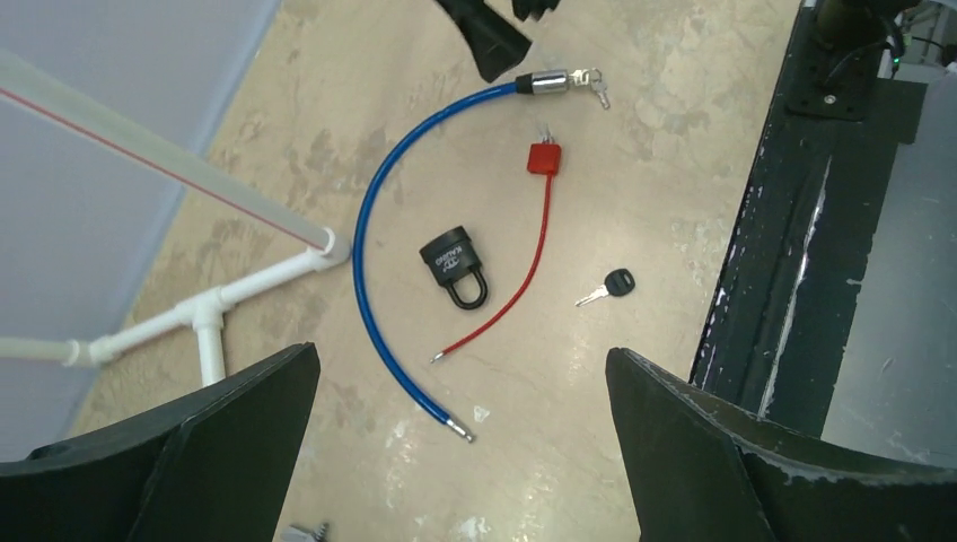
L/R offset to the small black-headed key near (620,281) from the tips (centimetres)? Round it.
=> Right: 15 centimetres
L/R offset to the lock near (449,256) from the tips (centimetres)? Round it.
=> Left: 3 centimetres
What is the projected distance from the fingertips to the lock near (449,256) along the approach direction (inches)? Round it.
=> 11 inches
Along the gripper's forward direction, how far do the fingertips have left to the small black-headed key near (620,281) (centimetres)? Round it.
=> 24 centimetres
